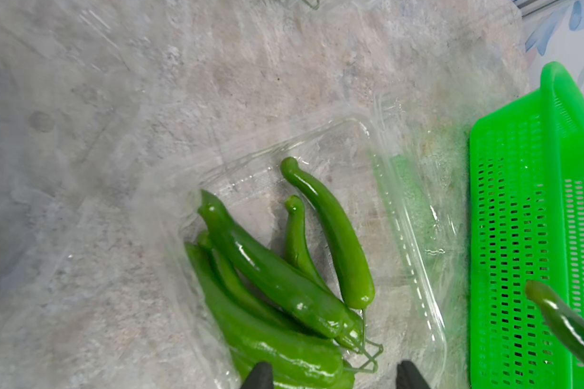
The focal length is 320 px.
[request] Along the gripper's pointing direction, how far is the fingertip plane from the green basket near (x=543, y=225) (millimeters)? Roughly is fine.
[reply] 180
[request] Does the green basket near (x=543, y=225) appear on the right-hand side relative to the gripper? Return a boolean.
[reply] true
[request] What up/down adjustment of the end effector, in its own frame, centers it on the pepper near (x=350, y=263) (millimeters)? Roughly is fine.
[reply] down by 41
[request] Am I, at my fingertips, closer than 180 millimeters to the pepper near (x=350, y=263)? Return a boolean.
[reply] true
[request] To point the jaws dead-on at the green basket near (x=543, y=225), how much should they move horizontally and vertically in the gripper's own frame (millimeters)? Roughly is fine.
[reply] right by 186 and down by 66
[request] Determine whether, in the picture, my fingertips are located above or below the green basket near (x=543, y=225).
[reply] below
